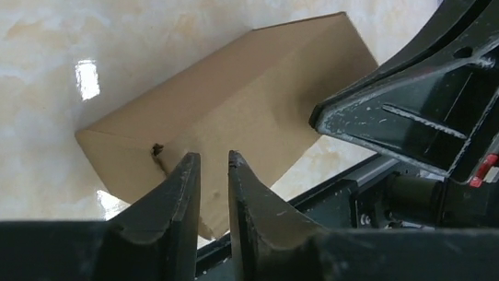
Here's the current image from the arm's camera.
end effector tip to the box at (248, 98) distance:
53 mm
